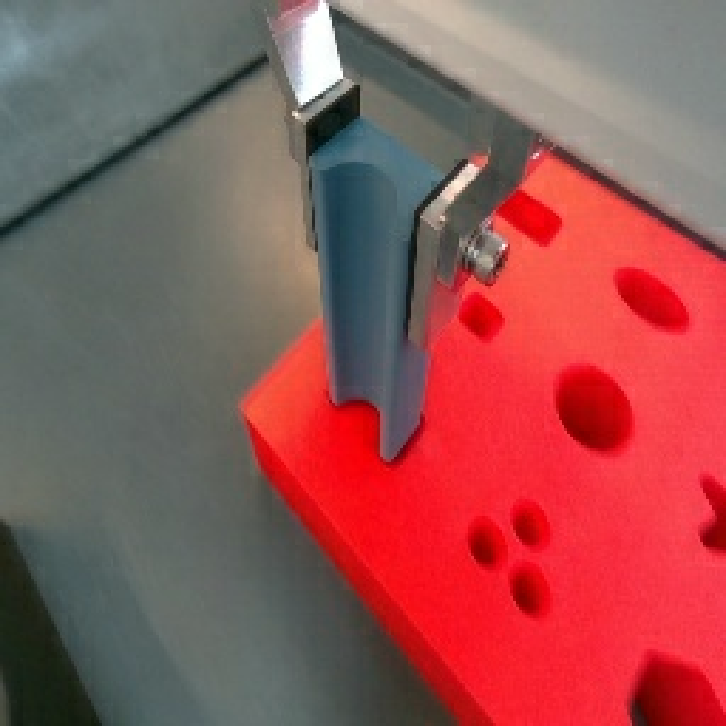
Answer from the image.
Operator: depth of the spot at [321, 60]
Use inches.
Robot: Approx. 5.0 in.
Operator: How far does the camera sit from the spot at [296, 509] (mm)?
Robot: Approx. 225 mm.
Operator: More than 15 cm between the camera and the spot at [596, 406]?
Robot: Yep.
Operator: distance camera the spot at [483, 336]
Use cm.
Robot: Approx. 24.3 cm.
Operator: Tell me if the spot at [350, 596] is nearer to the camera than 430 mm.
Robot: Yep.
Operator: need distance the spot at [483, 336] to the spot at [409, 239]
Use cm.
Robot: Approx. 13.9 cm.
